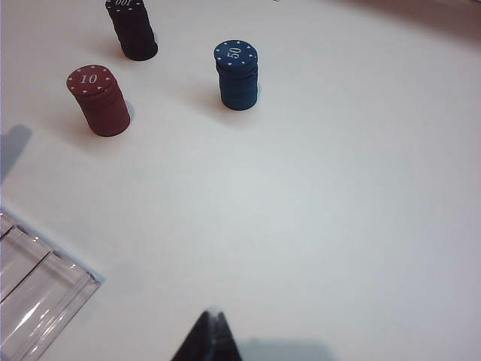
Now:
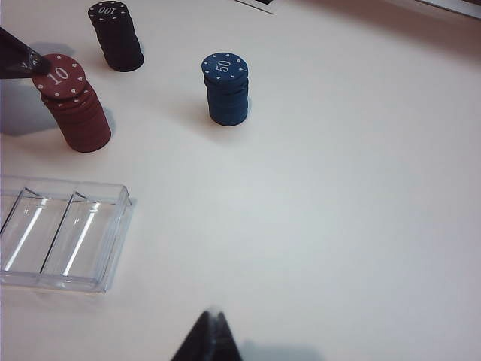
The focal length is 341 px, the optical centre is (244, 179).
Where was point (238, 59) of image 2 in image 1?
[248, 46]
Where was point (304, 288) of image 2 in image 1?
[310, 258]
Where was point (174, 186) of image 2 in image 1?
[189, 167]
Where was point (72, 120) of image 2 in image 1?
[95, 106]
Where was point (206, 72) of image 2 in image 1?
[218, 59]
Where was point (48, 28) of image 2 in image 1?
[67, 20]
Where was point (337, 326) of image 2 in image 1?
[341, 292]
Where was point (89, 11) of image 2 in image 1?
[107, 3]
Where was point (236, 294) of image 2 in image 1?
[247, 264]
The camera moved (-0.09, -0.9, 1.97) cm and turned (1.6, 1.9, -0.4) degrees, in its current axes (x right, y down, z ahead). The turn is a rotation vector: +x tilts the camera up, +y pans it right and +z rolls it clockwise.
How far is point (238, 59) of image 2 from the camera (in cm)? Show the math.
Match in image 1: (248, 46)
Lens distortion: small
With the camera's turn undone = (248, 46) rotated by (-1.6, -1.9, 0.4) degrees = (238, 57)
Shift in y = 57 - 59 = -2 px, too small to triangulate
Estimated depth: about 31.2 cm
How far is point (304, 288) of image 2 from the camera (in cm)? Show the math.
Match in image 1: (310, 258)
Lens distortion: small
With the camera's turn undone = (310, 258) rotated by (-1.6, -1.9, 0.4) degrees = (298, 268)
Shift in y = 268 - 288 = -20 px
Pixels from centre = 268 - 179 = 89 px
Depth = (focal length * move down - pixels from centre * move ahead) / shift = (341 * (-0.9) - 89 * 1.97) / (-20) = (-306.9 - 175.33) / (-20) = -482.23 / (-20) = 24.1 cm
